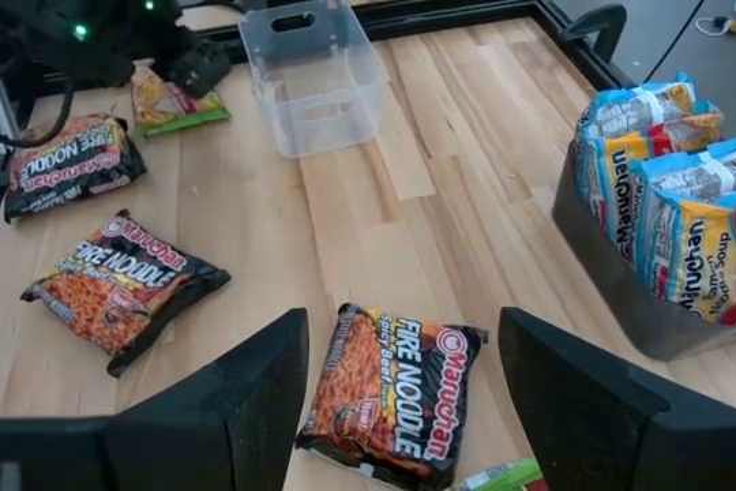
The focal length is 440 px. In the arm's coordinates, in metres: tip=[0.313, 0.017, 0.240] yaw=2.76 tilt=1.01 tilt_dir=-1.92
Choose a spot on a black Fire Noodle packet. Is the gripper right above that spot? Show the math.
Black Fire Noodle packet: pixel (391, 389)
Spot straight below the gripper: below the picture
Gap right in the picture ≈ -0.004 m
Gap up in the picture ≈ 0.061 m
Picture right, in the arm's axes = (cos(yaw), sin(yaw)) = (cos(2.76), sin(2.76)) = (-0.928, 0.372)
Picture up, in the arm's axes = (-sin(yaw), cos(yaw)) = (-0.372, -0.928)
Move = gap right × picture right + gap up × picture up = -0.004 × (-0.928, 0.372) + 0.061 × (-0.372, -0.928) = (-0.019, -0.058) m
New position = tip + move = (0.313, 0.017) + (-0.019, -0.058) = (0.294, -0.041) m
Distance to move = √((-0.019)² + (-0.058)²) = 0.061 m
Lined up (within 0.02 m)? 0.061 ≥ 0.02, so no
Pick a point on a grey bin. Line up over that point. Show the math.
Grey bin: pixel (616, 278)
Spot straight below the gripper: below the picture
Gap right in the picture ≈ 0.187 m
Gap up in the picture ≈ 0.152 m
Picture right, in the arm's axes = (cos(yaw), sin(yaw)) = (cos(2.76), sin(2.76)) = (-0.928, 0.372)
Picture up, in the arm's axes = (-sin(yaw), cos(yaw)) = (-0.372, -0.928)
Move = gap right × picture right + gap up × picture up = 0.187 × (-0.928, 0.372) + 0.152 × (-0.372, -0.928) = (-0.230, -0.071) m
New position = tip + move = (0.313, 0.017) + (-0.230, -0.071) = (0.083, -0.054) m
Distance to move = √((-0.230)² + (-0.071)²) = 0.241 m
Lined up already (within 0.02 m)? 0.241 ≥ 0.02, so no
